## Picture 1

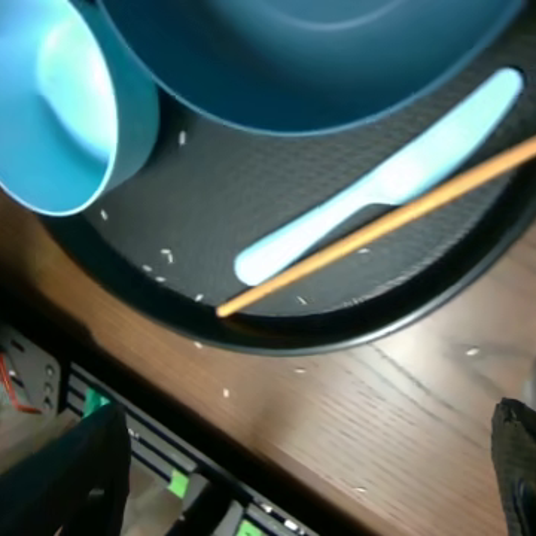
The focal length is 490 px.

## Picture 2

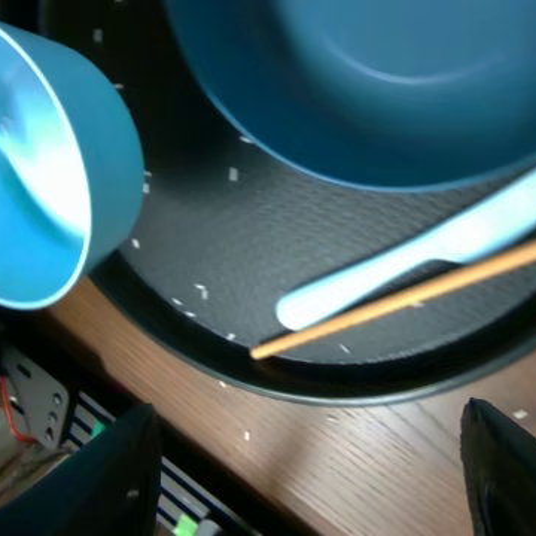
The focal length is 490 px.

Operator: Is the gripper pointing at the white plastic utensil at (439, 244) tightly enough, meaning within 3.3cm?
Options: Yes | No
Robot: No
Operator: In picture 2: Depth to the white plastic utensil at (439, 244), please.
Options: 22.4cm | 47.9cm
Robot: 22.4cm
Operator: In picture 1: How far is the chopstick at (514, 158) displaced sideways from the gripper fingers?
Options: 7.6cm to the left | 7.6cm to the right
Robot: 7.6cm to the right
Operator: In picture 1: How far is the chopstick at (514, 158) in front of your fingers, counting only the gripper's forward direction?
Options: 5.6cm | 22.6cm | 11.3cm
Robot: 11.3cm
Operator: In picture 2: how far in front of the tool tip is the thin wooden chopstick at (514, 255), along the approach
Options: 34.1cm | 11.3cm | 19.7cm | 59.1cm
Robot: 11.3cm
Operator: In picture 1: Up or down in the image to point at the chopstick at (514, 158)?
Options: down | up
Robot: up
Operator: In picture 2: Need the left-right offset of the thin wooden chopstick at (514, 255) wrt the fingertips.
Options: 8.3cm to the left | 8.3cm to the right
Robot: 8.3cm to the right
